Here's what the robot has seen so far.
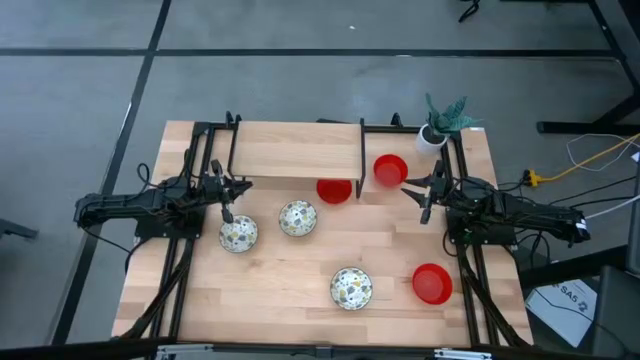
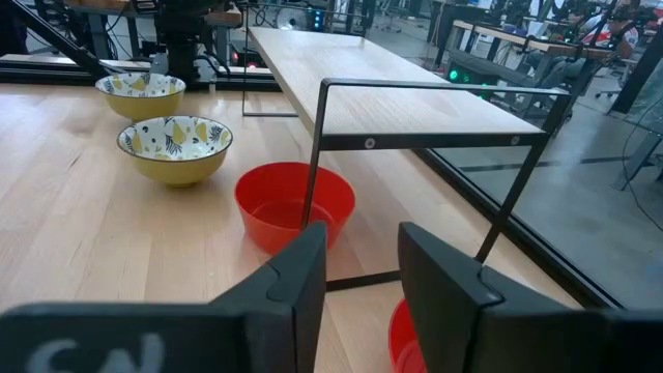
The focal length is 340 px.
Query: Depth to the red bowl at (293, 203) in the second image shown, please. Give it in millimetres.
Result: I'd estimate 366 mm.
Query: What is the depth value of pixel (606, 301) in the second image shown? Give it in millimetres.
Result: I'd estimate 308 mm.
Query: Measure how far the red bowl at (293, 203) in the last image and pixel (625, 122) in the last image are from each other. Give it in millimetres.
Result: approx 3317 mm
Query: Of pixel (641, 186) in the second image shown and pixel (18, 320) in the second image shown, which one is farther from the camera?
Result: Pixel (641, 186) in the second image shown lies farther out.
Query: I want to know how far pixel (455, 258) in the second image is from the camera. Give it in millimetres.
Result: The depth is 78 mm.
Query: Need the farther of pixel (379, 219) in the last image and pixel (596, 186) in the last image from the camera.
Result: Pixel (596, 186) in the last image sits farther back.
